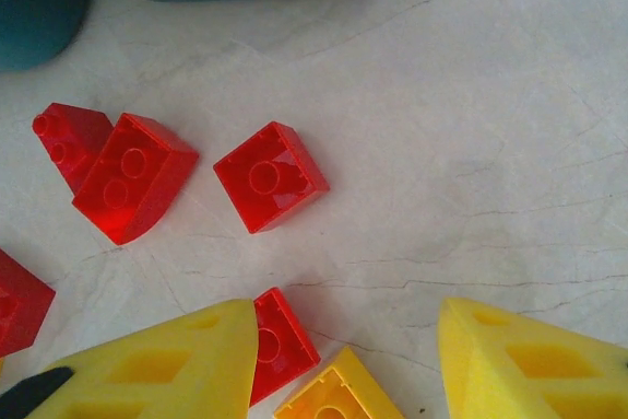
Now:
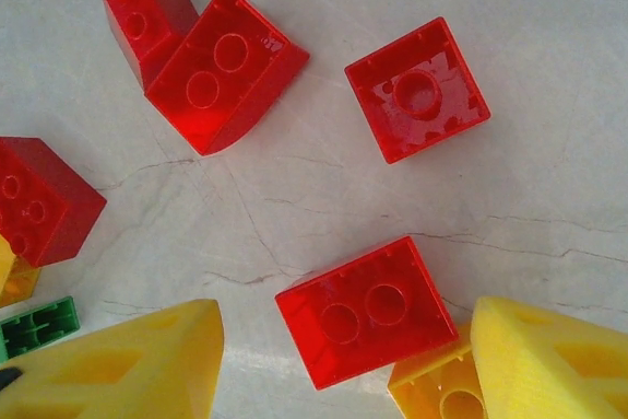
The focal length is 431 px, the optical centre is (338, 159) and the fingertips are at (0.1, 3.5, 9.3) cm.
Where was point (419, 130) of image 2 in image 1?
[273, 205]
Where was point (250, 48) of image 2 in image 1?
[147, 158]
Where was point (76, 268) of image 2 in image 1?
[34, 355]
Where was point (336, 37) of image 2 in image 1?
[219, 138]
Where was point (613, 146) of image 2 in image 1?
[425, 195]
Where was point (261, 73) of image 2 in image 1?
[155, 176]
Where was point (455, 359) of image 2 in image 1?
[318, 381]
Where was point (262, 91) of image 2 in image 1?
[160, 189]
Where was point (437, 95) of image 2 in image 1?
[280, 178]
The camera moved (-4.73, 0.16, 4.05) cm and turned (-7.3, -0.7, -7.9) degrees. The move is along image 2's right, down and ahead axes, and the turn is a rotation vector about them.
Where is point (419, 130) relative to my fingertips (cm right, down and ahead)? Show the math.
Match in image 1: (273, 205)
Lens distortion: small
With the camera's turn undone = (273, 205) rotated by (7.3, 0.7, 7.9) degrees = (277, 141)
Shift in x = 277 - 419 = -142 px
Pixels from centre = 277 - 338 = -61 px
Depth = (focal length · move right - pixels from centre · move ahead) / shift = (431 · (-4.73) - (-61) · 4.05) / (-142) = (-2038.63 - (-247.05)) / (-142) = -1791.58 / (-142) = 12.6 cm
Right of the camera = (x - centre x) · depth / focal length = (419 - 338) · 12.6 / 431 = 2.4 cm
Down from the camera = (y - centre y) · depth / focal length = (130 - 159) · 12.6 / 431 = -0.8 cm
From the fingertips = (right, down, depth) - fingertips = (2.4, -0.8, 12.6) - (0.1, 3.5, 9.3) = (2.3, -4.3, 3.3) cm
Between the fingers? no
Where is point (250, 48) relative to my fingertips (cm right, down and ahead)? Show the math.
Match in image 1: (147, 158)
Lens distortion: small
With the camera's turn undone = (147, 158) rotated by (7.3, 0.7, 7.9) degrees = (157, 77)
Shift in x = 157 - 250 = -93 px
Pixels from centre = 157 - 338 = -181 px
Depth = (focal length · move right - pixels from centre · move ahead) / shift = (431 · (-4.73) - (-181) · 4.05) / (-93) = (-2038.63 - (-733.05)) / (-93) = -1305.58 / (-93) = 14.0 cm
Right of the camera = (x - centre x) · depth / focal length = (250 - 338) · 14.0 / 431 = -2.9 cm
Down from the camera = (y - centre y) · depth / focal length = (48 - 159) · 14.0 / 431 = -3.6 cm
From the fingertips = (right, down, depth) - fingertips = (-2.9, -3.6, 14.0) - (0.1, 3.5, 9.3) = (-3.0, -7.1, 4.7) cm
Between the fingers? no
